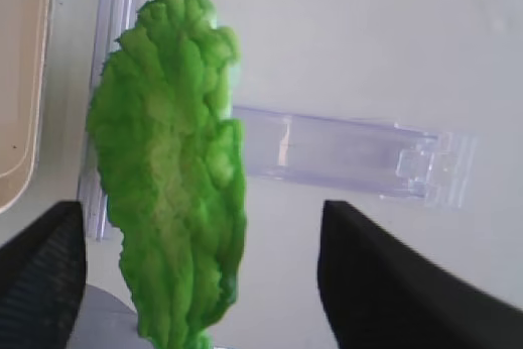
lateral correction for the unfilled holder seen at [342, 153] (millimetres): 69 right
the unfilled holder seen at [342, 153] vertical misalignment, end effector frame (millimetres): 31 down
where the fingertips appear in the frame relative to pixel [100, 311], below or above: above
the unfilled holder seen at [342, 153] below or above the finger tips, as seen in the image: above
